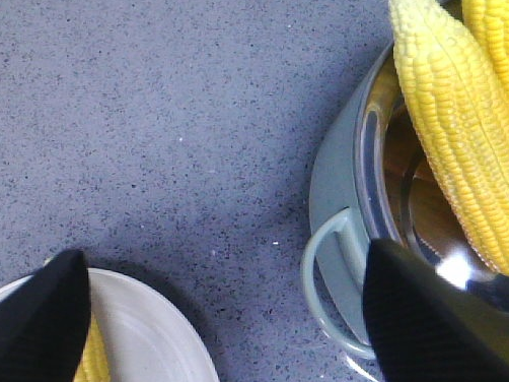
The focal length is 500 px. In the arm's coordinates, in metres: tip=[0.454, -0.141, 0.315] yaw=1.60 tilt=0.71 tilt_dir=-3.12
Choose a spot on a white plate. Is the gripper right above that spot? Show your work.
White plate: pixel (163, 375)
Where the gripper would land: (216, 311)
Gap right in the picture ≈ -0.035 m
Gap up in the picture ≈ -0.040 m
Picture right, in the arm's axes = (cos(yaw), sin(yaw)) = (cos(1.60), sin(1.60)) = (-0.029, 1.000)
Picture up, in the arm's axes = (-sin(yaw), cos(yaw)) = (-1.000, -0.029)
Move = gap right · picture right + gap up · picture up = -0.035 · (-0.029, 1.000) + (-0.040) · (-1.000, -0.029) = (0.041, -0.034) m
New position = tip + move = (0.454, -0.141) + (0.041, -0.034) = (0.495, -0.175) m
Distance to move = √(0.041² + (-0.034)²) = 0.053 m
Lined up (within 0.02 m)? 0.053 ≥ 0.02, so no
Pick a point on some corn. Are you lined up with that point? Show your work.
Corn: pixel (479, 151)
Where the gripper would land: (216, 311)
Gap right in the picture ≈ 0.131 m
Gap up in the picture ≈ 0.074 m
Picture right, in the arm's axes = (cos(yaw), sin(yaw)) = (cos(1.60), sin(1.60)) = (-0.029, 1.000)
Picture up, in the arm's axes = (-sin(yaw), cos(yaw)) = (-1.000, -0.029)
Move = gap right · picture right + gap up · picture up = 0.131 · (-0.029, 1.000) + 0.074 · (-1.000, -0.029) = (-0.078, 0.129) m
New position = tip + move = (0.454, -0.141) + (-0.078, 0.129) = (0.376, -0.012) m
Distance to move = √((-0.078)² + 0.129²) = 0.151 m
Lined up (within 0.02 m)? 0.151 ≥ 0.02, so no
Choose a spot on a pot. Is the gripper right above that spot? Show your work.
Pot: pixel (373, 190)
Where the gripper would land: (216, 311)
Gap right in the picture ≈ 0.074 m
Gap up in the picture ≈ 0.052 m
Picture right, in the arm's axes = (cos(yaw), sin(yaw)) = (cos(1.60), sin(1.60)) = (-0.029, 1.000)
Picture up, in the arm's axes = (-sin(yaw), cos(yaw)) = (-1.000, -0.029)
Move = gap right · picture right + gap up · picture up = 0.074 · (-0.029, 1.000) + 0.052 · (-1.000, -0.029) = (-0.054, 0.072) m
New position = tip + move = (0.454, -0.141) + (-0.054, 0.072) = (0.400, -0.069) m
Distance to move = √((-0.054)² + 0.072²) = 0.090 m
Lined up (within 0.02 m)? 0.090 ≥ 0.02, so no
